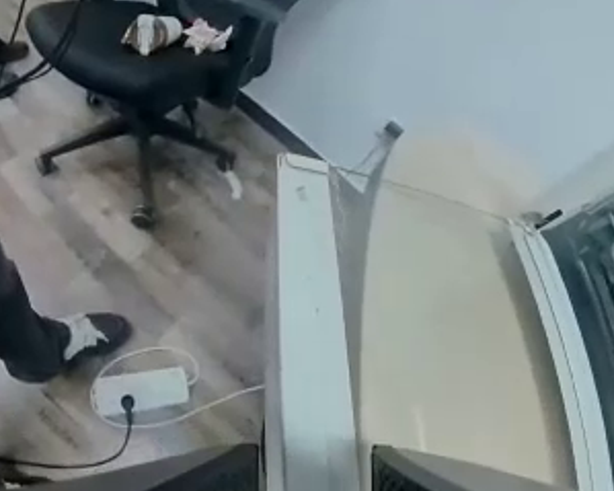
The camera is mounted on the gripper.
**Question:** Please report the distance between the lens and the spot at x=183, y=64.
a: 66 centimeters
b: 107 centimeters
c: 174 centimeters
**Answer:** a

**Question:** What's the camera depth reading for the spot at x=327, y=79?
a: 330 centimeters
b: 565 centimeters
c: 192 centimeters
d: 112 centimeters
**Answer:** d

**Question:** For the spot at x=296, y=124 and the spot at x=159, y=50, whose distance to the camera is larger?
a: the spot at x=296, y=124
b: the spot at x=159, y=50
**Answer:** a

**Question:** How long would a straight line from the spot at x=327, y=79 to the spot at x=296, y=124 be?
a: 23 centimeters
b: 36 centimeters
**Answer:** a

